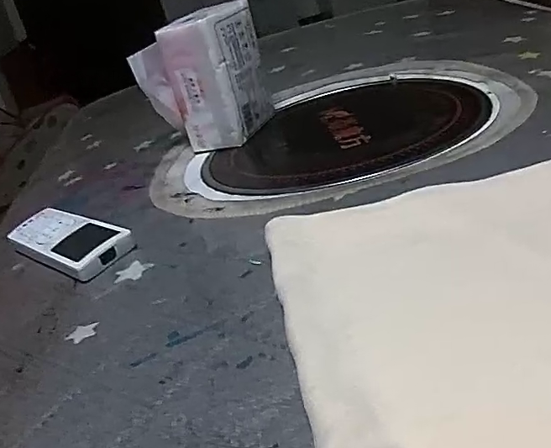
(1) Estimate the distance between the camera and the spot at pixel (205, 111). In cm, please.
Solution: 53.9
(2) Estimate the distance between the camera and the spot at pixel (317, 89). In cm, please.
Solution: 63.6
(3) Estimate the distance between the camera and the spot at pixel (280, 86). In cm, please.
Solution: 69.0
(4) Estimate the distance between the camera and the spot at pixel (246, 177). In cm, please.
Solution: 47.2
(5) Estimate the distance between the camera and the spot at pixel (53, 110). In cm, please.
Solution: 334.4
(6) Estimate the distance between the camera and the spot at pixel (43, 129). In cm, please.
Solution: 329.0
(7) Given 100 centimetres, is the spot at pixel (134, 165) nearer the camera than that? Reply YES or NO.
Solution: YES
